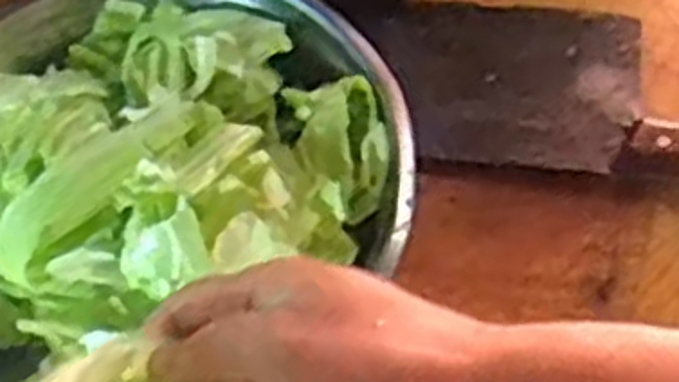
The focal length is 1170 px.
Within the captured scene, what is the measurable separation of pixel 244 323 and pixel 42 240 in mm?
157

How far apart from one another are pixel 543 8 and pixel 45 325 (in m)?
0.312

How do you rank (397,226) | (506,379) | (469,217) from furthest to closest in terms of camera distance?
(469,217)
(397,226)
(506,379)

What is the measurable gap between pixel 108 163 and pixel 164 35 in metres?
0.090

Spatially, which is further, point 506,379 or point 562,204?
point 562,204

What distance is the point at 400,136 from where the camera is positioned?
0.530 metres

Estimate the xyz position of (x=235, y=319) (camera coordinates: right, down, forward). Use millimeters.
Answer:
(-34, 42, 388)

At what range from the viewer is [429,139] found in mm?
596

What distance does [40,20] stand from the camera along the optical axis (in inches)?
23.68

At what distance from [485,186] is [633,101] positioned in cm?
8.7

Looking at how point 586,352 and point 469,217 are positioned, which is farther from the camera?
point 469,217

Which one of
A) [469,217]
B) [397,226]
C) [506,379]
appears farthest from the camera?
[469,217]

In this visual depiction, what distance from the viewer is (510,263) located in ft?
1.862

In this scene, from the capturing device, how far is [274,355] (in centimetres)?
36.7

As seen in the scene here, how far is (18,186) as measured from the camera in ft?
1.683

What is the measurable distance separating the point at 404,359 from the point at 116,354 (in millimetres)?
97

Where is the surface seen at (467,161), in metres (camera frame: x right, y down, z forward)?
(0.064, -0.015, 0.588)

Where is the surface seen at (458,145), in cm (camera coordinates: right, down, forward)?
(6.0, -2.3, 59.3)

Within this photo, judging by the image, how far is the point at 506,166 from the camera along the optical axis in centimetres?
58.5

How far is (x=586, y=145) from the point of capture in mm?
584

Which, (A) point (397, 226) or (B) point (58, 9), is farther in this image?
(B) point (58, 9)

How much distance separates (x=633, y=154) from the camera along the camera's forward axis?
22.53 inches

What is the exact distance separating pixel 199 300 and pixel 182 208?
0.283ft
